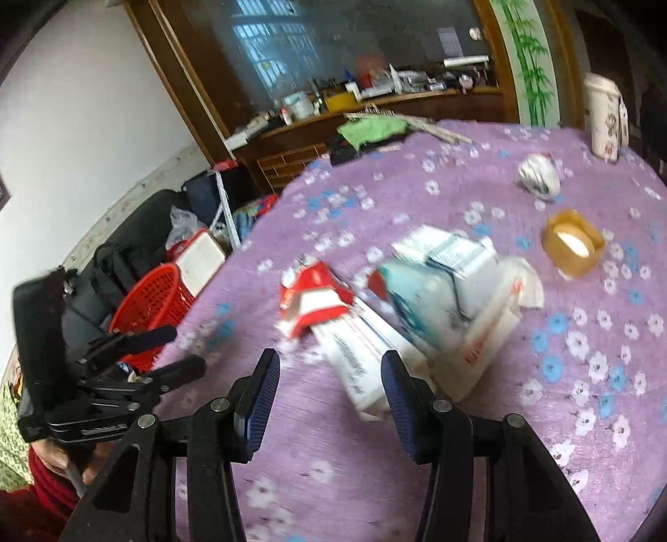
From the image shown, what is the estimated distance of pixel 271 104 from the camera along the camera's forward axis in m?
1.080

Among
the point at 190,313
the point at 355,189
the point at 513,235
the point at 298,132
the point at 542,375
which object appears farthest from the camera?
the point at 298,132

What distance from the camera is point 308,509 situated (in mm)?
121

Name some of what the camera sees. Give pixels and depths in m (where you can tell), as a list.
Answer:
- tall paper cup (604, 116)
- red mesh basket (153, 301)
- tape roll (572, 246)
- crumpled white wad (540, 177)
- teal tissue pack (414, 292): 0.151 m
- long white box (355, 364): 0.163 m

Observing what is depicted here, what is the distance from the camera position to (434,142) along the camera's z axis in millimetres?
485

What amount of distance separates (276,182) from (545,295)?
4.001 ft

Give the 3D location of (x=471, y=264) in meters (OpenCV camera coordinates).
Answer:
(0.083, -0.005, 0.139)

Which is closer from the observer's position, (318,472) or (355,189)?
(318,472)

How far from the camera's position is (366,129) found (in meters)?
0.526

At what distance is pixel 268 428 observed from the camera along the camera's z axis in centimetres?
18.0

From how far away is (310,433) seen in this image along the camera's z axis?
0.551 ft

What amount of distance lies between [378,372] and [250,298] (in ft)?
0.696

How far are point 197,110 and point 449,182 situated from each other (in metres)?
1.470

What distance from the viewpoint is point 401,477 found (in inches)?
4.85

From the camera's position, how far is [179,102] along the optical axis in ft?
3.373

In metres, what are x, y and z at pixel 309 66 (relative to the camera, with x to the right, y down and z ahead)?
(-0.093, -0.852, 0.823)

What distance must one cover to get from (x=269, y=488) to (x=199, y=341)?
0.205 meters

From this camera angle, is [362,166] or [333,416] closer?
[333,416]
